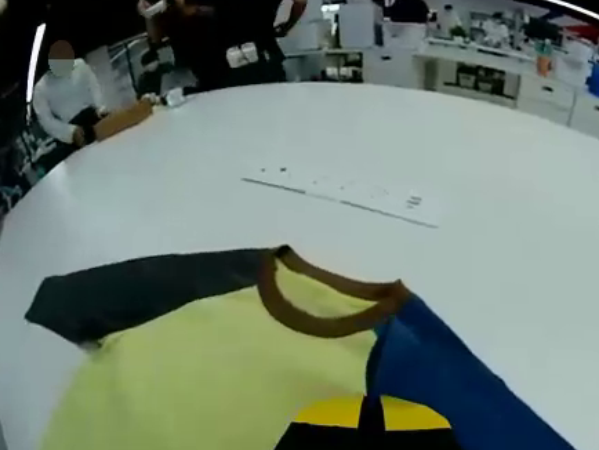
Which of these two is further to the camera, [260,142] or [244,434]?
[260,142]

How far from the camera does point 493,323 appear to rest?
0.614 ft

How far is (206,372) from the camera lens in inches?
8.03

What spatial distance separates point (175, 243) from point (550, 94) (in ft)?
7.099

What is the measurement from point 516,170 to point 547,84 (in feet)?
5.723

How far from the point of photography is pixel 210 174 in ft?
1.577

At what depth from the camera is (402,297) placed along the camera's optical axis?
214 millimetres

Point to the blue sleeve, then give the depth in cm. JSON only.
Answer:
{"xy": [482, 409], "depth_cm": 13.4}

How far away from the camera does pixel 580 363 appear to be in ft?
0.432

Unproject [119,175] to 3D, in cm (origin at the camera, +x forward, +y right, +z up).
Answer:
(61.8, -45.0, 13.0)

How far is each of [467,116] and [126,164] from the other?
32.95 inches

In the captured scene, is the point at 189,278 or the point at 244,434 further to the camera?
the point at 189,278

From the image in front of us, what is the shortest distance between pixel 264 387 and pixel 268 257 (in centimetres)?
13.0

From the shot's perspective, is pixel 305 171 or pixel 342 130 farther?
pixel 342 130

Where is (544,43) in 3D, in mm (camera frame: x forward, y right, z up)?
(2748, 3546, 3143)

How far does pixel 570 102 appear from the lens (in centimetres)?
117.8

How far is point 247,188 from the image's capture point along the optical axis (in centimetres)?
41.5

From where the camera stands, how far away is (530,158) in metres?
0.386
